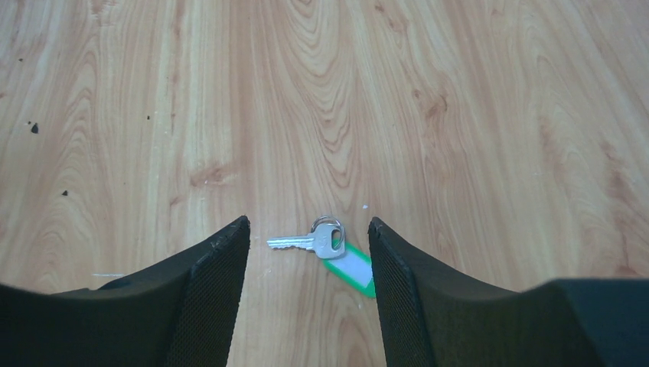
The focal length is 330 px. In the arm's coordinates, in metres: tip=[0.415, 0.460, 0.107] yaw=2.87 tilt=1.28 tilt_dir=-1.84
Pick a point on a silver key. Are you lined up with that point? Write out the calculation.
Silver key: pixel (316, 242)
Going straight down, the gripper lands at: (315, 255)
Gap right in the picture ≈ 0.001 m
Gap up in the picture ≈ 0.009 m
Picture right, in the arm's axes = (cos(yaw), sin(yaw)) = (cos(2.87), sin(2.87)) = (-0.963, 0.268)
Picture up, in the arm's axes = (-sin(yaw), cos(yaw)) = (-0.268, -0.963)
Move = gap right × picture right + gap up × picture up = 0.001 × (-0.963, 0.268) + 0.009 × (-0.268, -0.963) = (-0.003, -0.008) m
Goal = tip + move = (0.415, 0.460) + (-0.003, -0.008) = (0.412, 0.452) m
Distance to move = √((-0.003)² + (-0.008)²) = 0.009 m
Lined up (within 0.02 m)? 0.009 < 0.02, so yes
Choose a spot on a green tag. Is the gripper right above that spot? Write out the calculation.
Green tag: pixel (350, 265)
Going straight down, the gripper lands at: (315, 255)
Gap right in the picture ≈ 0.022 m
Gap up in the picture ≈ -0.006 m
Picture right, in the arm's axes = (cos(yaw), sin(yaw)) = (cos(2.87), sin(2.87)) = (-0.963, 0.268)
Picture up, in the arm's axes = (-sin(yaw), cos(yaw)) = (-0.268, -0.963)
Move = gap right × picture right + gap up × picture up = 0.022 × (-0.963, 0.268) + (-0.006) × (-0.268, -0.963) = (-0.020, 0.012) m
Goal = tip + move = (0.415, 0.460) + (-0.020, 0.012) = (0.395, 0.472) m
Distance to move = √((-0.020)² + 0.012²) = 0.023 m
Lined up (within 0.02 m)? 0.023 ≥ 0.02, so no
